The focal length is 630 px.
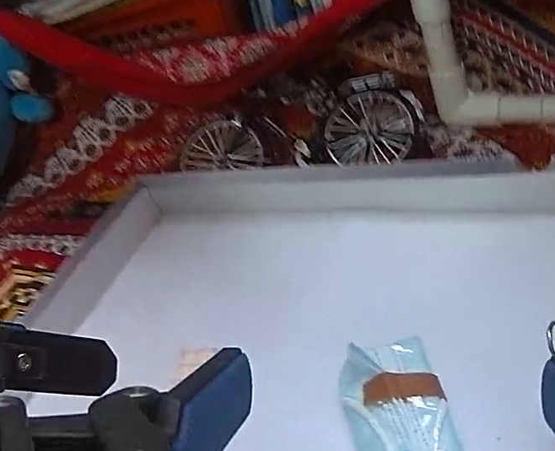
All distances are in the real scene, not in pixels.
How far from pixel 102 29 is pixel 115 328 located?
0.25 metres

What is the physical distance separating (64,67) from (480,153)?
1.074ft

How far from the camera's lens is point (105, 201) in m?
0.51

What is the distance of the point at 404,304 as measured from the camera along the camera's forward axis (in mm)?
305

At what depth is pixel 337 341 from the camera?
0.990ft

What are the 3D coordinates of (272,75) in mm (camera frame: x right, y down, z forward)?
(-6, -112, 462)

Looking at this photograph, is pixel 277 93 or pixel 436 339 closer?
pixel 436 339

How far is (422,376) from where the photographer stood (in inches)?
9.89

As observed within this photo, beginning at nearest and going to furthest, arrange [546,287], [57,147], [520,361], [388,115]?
[520,361]
[546,287]
[388,115]
[57,147]

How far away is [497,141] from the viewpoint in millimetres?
402

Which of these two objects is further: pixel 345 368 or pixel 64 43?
pixel 64 43

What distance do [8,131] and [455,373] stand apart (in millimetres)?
457

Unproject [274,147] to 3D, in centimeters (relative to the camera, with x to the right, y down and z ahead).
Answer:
(-0.3, -5.6, 45.2)

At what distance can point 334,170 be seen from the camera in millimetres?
370

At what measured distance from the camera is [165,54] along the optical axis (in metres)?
0.47

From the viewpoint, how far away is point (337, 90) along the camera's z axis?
0.45 metres

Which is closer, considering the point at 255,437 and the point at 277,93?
the point at 255,437

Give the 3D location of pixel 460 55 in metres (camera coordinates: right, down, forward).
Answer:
(0.131, -0.125, 0.433)

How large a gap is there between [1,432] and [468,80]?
421 millimetres

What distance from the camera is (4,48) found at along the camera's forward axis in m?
0.49

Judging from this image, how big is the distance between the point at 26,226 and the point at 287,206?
256 millimetres

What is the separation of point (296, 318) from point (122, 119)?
0.983 feet

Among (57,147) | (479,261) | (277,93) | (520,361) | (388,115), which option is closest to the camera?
(520,361)
